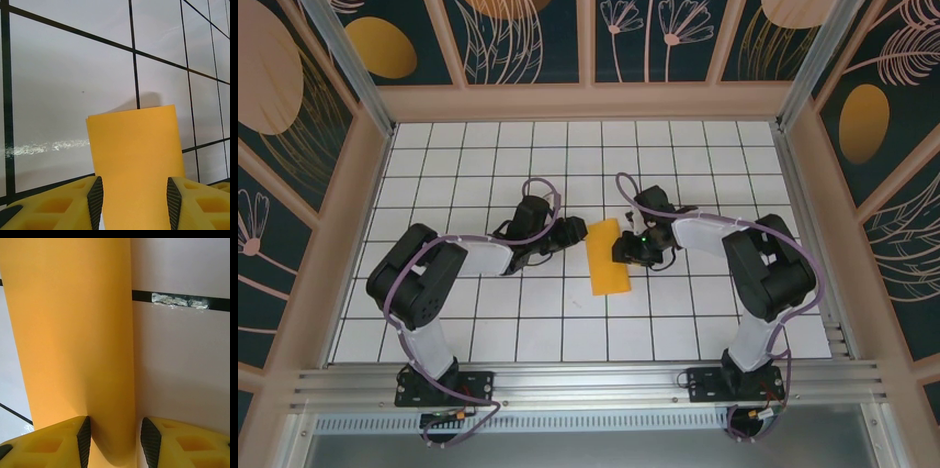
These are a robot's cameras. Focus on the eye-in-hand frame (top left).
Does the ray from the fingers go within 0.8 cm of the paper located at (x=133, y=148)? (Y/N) N.
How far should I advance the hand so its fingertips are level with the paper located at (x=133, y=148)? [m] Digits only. 0.057
